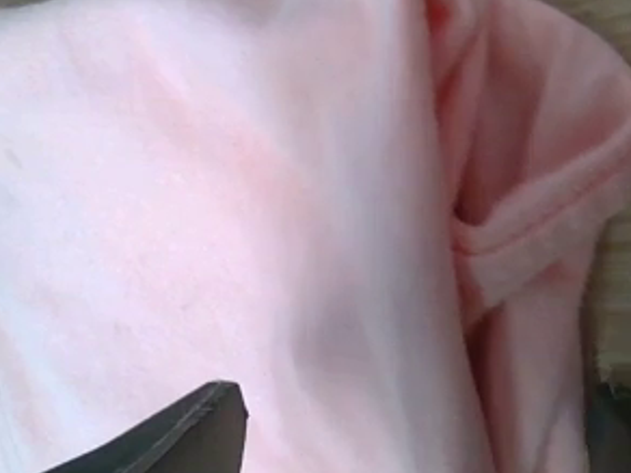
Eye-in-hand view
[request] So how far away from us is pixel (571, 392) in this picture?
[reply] 13.7 centimetres.
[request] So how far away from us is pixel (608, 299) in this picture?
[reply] 13.9 centimetres.
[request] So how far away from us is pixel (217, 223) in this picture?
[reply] 17.0 centimetres.
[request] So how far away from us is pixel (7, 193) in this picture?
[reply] 23.7 centimetres.
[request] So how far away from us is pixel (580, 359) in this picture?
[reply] 13.9 centimetres.
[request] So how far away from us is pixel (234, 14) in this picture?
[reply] 14.8 centimetres.
